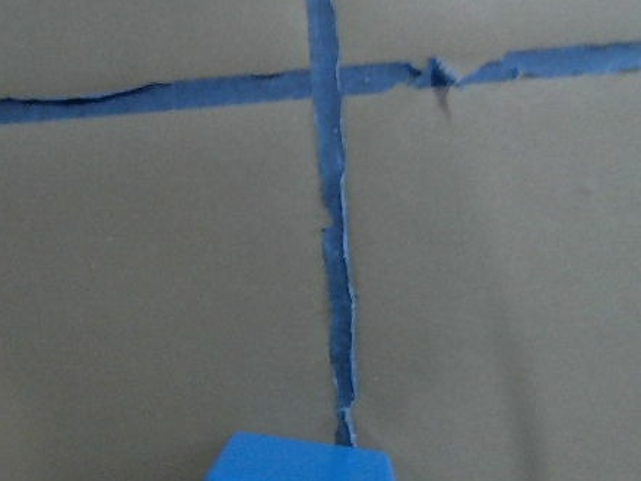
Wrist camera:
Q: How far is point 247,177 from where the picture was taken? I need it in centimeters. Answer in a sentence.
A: Point 247,177 appears at a camera distance of 22.1 cm.
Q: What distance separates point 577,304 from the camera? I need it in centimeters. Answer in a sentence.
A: Measured from the camera, point 577,304 is 21.7 cm away.
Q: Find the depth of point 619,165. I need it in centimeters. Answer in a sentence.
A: The distance between the lens and point 619,165 is 21.8 cm.
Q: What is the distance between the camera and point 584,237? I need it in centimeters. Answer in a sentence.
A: In camera coordinates, point 584,237 has a depth of 21.8 cm.
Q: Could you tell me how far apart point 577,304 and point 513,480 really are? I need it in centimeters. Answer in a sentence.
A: A string stretched from point 577,304 to point 513,480 would measure 5.8 cm.
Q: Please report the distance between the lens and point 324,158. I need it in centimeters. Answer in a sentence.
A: From the lens, point 324,158 is about 22.0 cm away.
